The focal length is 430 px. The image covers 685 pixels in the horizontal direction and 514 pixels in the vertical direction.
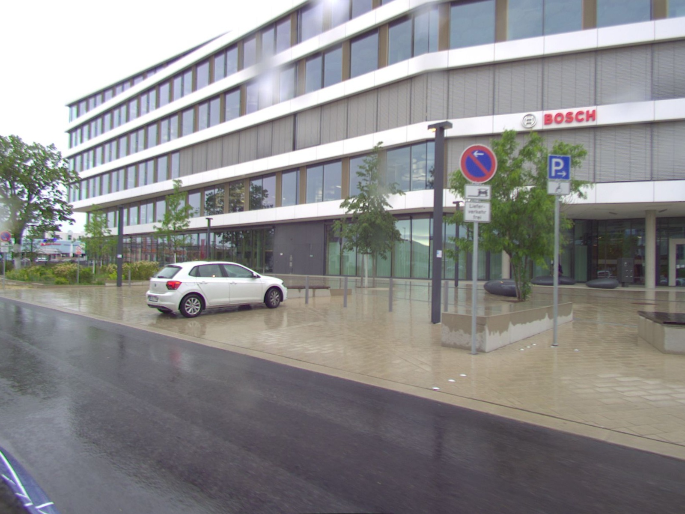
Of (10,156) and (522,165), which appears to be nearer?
(522,165)

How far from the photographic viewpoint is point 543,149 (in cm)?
735

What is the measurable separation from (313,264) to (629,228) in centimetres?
2319

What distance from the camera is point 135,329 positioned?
31.2ft

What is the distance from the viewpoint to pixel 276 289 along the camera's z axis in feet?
43.1

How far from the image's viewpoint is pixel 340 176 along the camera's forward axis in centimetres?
3211

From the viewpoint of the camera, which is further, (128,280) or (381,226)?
(128,280)

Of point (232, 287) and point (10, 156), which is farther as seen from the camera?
point (10, 156)

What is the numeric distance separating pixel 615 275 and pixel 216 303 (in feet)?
94.8

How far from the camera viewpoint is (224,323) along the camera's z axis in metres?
11.6

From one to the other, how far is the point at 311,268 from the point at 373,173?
14994 millimetres

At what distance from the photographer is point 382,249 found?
2071cm

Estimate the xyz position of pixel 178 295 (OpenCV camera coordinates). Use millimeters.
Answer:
(-4107, 941, 10786)

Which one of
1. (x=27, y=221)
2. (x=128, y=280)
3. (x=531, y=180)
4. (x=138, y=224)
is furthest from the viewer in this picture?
(x=138, y=224)

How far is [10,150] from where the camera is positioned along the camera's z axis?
139ft

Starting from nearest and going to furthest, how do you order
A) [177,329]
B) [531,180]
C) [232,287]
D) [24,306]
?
1. [531,180]
2. [177,329]
3. [232,287]
4. [24,306]

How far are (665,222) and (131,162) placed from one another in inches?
2173

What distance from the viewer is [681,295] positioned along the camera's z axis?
2615cm

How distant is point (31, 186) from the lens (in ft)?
149

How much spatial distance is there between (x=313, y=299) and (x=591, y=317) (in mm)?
9299

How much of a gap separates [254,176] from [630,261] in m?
30.2

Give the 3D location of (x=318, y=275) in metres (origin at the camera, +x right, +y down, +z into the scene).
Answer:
(-1.94, 1.45, 34.93)

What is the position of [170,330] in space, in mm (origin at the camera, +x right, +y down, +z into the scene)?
(-4255, 1764, 10649)
